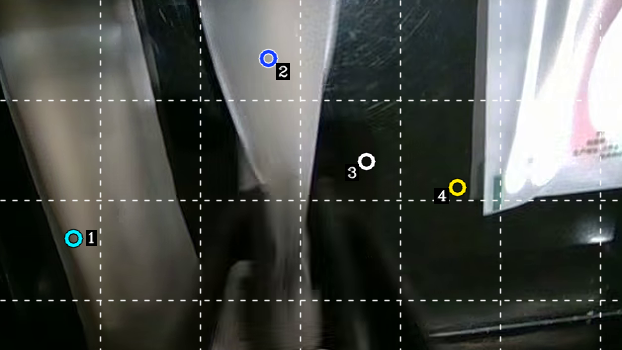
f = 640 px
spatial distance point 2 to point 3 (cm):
4.4
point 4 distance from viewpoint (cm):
17.0
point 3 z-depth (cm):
16.1
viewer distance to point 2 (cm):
12.9
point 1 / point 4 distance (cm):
9.6
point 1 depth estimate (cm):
14.0
